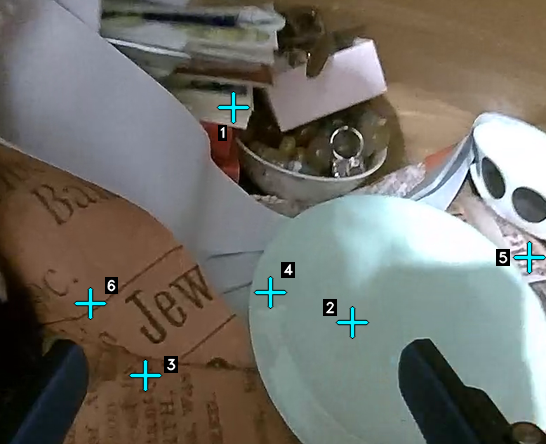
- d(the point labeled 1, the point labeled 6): 11.2 centimetres
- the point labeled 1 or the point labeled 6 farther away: the point labeled 1
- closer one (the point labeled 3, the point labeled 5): the point labeled 3
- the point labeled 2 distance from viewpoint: 21.8 centimetres
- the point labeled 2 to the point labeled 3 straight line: 10.8 centimetres
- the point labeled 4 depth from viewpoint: 21.0 centimetres
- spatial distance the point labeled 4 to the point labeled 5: 21.3 centimetres
